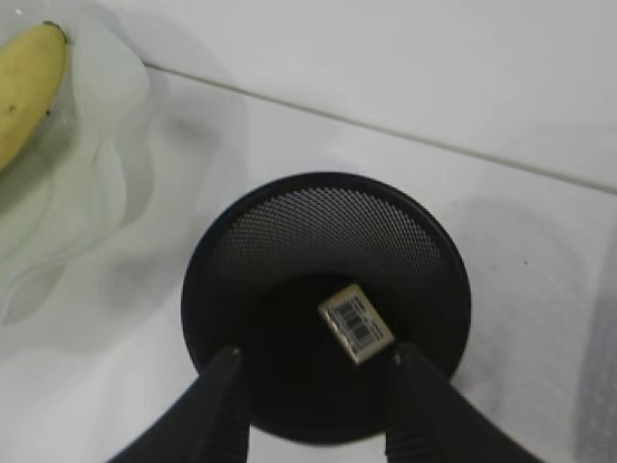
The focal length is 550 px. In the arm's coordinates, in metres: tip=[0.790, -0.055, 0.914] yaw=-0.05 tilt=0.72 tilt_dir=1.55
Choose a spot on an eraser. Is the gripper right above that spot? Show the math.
Eraser: at (354, 321)
Going straight down, the gripper lands at: (315, 385)
Error right in the picture ≈ 0.018 m
Error up in the picture ≈ 0.028 m
Picture right, in the arm's axes = (cos(yaw), sin(yaw)) = (cos(-0.05), sin(-0.05)) = (0.999, -0.050)
Picture up, in the arm's axes = (-sin(yaw), cos(yaw)) = (0.050, 0.999)
Move = error right × picture right + error up × picture up = 0.018 × (0.999, -0.050) + 0.028 × (0.050, 0.999) = (0.019, 0.027) m
New position = tip + move = (0.790, -0.055) + (0.019, 0.027) = (0.809, -0.028) m
Length of the move = √(0.019² + 0.027²) = 0.033 m
Lined up (within 0.02 m)? 0.033 ≥ 0.02, so no
